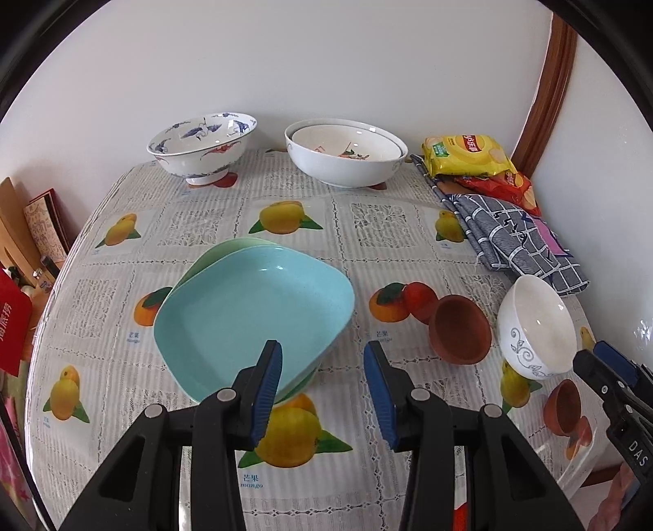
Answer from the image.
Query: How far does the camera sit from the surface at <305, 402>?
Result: 18.6 cm
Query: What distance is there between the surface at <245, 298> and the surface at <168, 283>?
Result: 9.9 cm
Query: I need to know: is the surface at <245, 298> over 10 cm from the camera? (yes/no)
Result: yes
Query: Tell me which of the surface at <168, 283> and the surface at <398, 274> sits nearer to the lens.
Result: the surface at <168, 283>
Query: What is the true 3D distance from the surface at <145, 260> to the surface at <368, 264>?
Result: 26.7 cm
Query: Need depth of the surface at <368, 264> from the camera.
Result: 27.9 cm
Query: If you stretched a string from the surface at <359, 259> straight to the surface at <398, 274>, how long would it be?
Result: 4.7 cm
